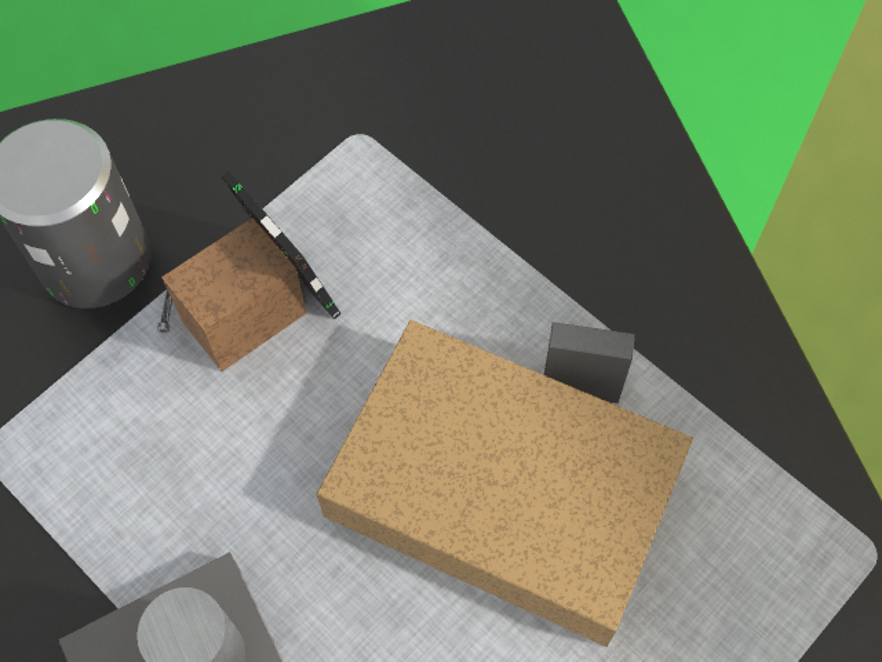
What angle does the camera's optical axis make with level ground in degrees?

64 degrees

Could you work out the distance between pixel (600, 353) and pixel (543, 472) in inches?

2.9 in

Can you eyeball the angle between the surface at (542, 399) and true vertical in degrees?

90 degrees

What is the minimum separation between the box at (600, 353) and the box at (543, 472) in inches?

0.3 in

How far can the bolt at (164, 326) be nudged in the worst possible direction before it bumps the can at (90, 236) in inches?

0.7 in

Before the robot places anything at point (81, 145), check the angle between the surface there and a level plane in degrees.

0 degrees

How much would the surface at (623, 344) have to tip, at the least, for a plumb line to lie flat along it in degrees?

90 degrees

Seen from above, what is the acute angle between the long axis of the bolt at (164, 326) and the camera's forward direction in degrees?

5 degrees

